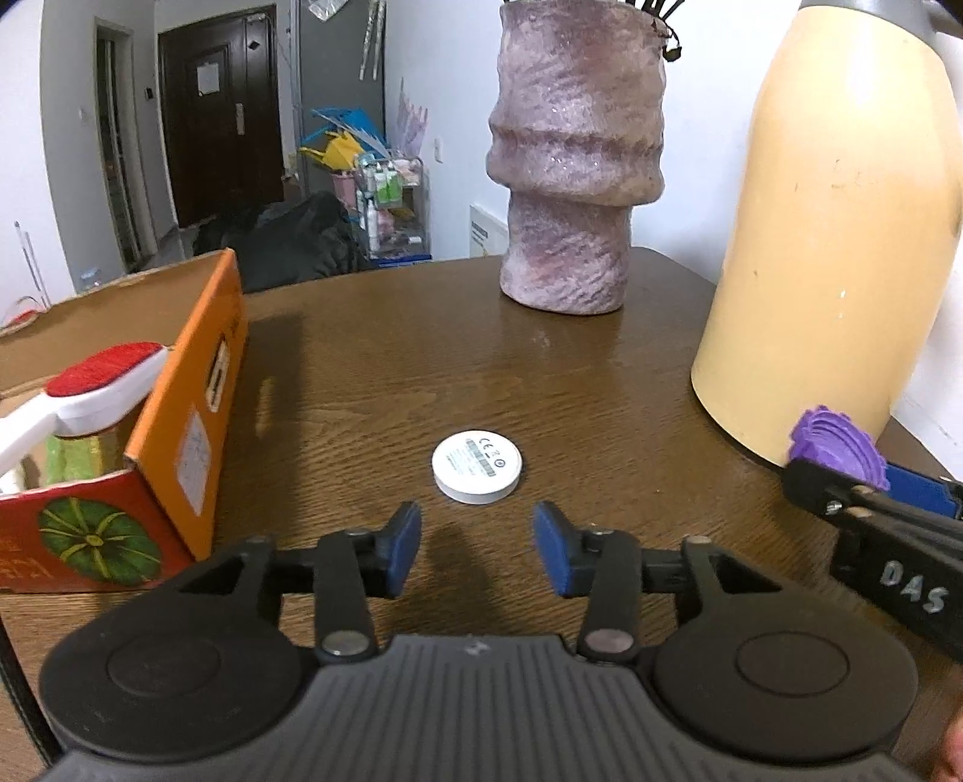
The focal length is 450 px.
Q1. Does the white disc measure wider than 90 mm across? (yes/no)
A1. no

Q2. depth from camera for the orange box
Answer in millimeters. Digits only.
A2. 179

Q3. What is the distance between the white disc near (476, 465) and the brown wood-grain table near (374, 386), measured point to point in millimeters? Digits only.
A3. 94

